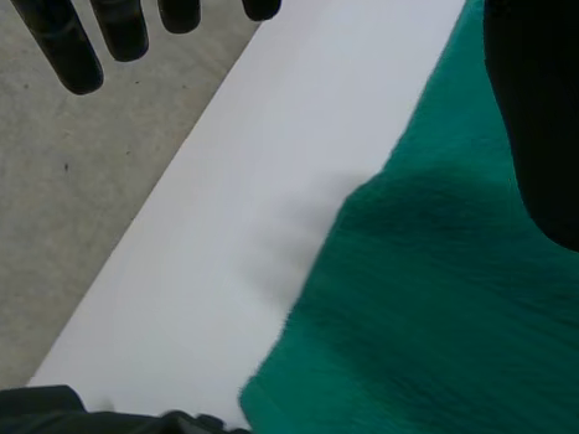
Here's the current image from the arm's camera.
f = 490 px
distance camera the point at <98, 109>
Tell me briefly.
Close to 22.0 in.

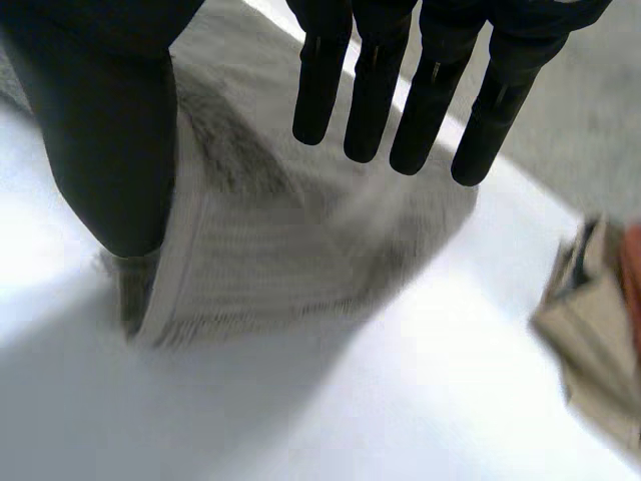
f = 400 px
distance camera the point at <70, 361>
Tell me briefly.
Close to 4.5 in.

